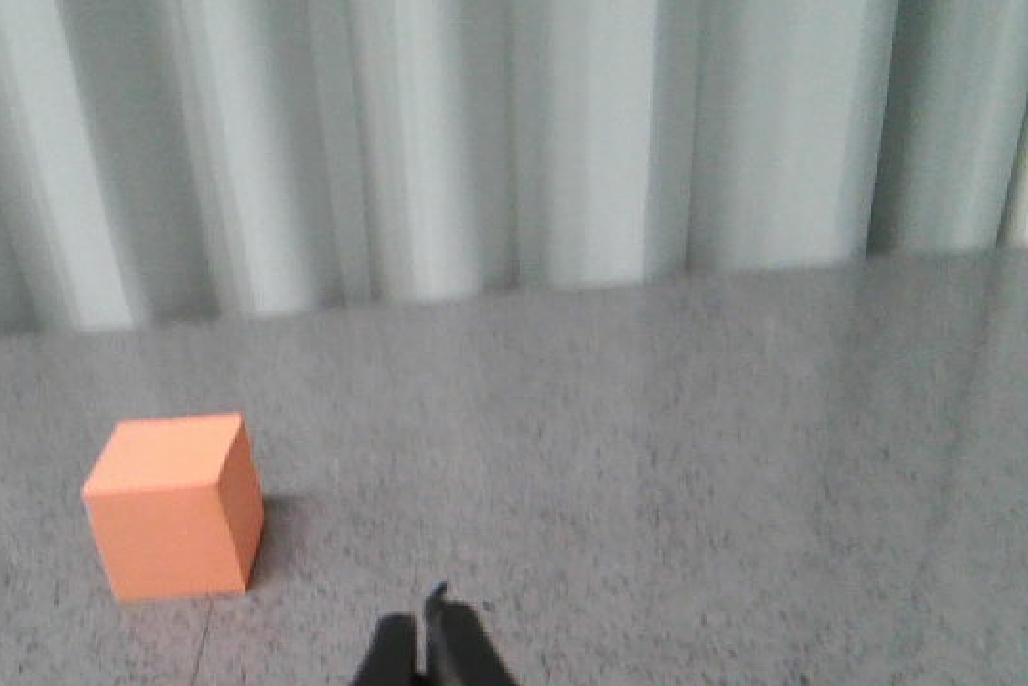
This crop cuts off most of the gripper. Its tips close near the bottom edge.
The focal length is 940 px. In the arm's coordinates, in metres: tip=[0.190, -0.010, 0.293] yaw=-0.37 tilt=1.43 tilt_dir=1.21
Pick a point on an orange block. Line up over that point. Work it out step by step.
Orange block: at (178, 505)
Where the gripper would land: below the image
Error right in the image ≈ -0.118 m
Error up in the image ≈ 0.254 m
Image right, in the arm's axes = (cos(yaw), sin(yaw)) = (cos(-0.37), sin(-0.37)) = (0.932, -0.362)
Image up, in the arm's axes = (-sin(yaw), cos(yaw)) = (0.362, 0.932)
Move = error right · image right + error up · image up = -0.118 · (0.932, -0.362) + 0.254 · (0.362, 0.932) = (-0.018, 0.279) m
New position = tip + move = (0.190, -0.010) + (-0.018, 0.279) = (0.172, 0.269) m
Length of the move = √((-0.018)² + 0.279²) = 0.280 m
Lined up to begin with (within 0.02 m)? 0.280 ≥ 0.02, so no
